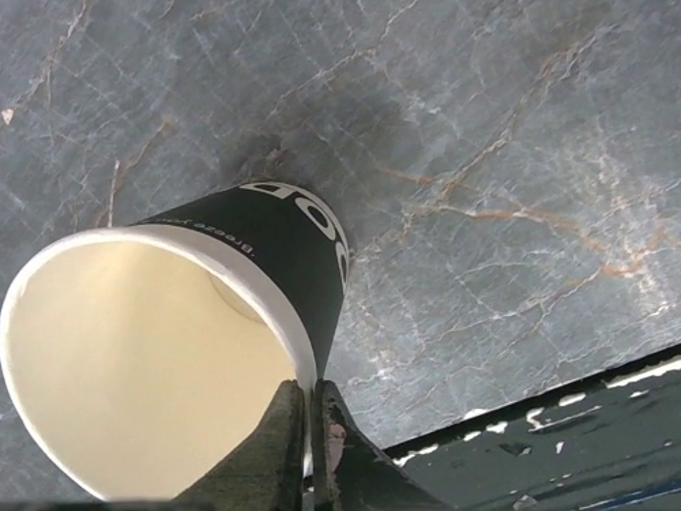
Input: Are my fingertips within 11 centimetres of the dark paper cup seen at (172, 312)? Answer yes or no.
Output: Yes.
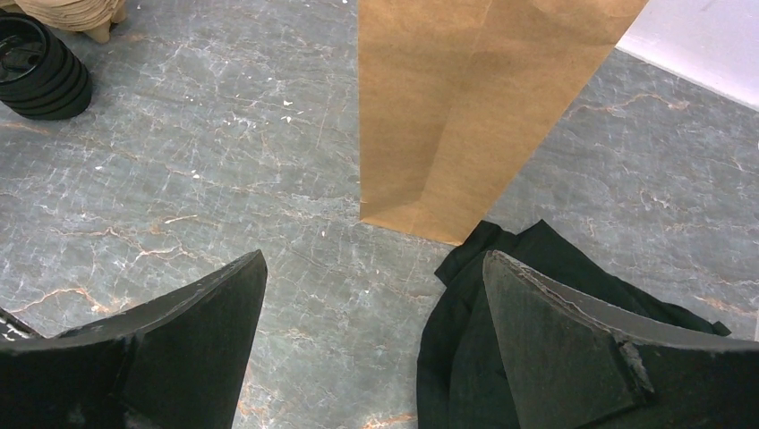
Input: Are my fingertips within 6 centimetres of the brown bag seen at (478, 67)? Answer yes or no.
Output: No.
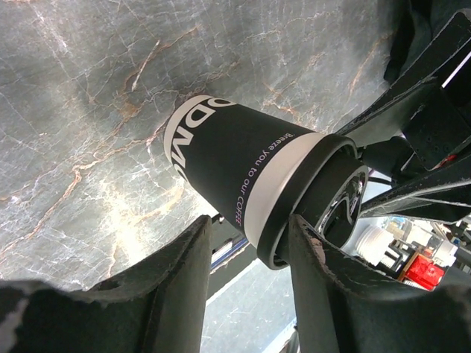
Input: Are my fingertips within 50 centimetres of the black cloth seen at (426, 15)? Answer yes or no.
Output: Yes.
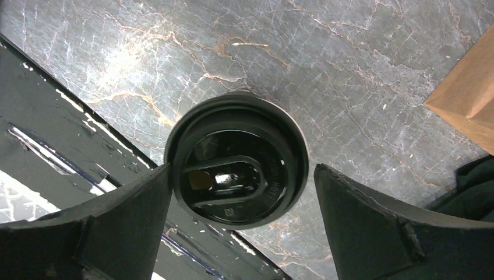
Input: Are my fingertips within 13 centimetres of the black cloth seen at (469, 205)? Answer yes or no.
Output: No.
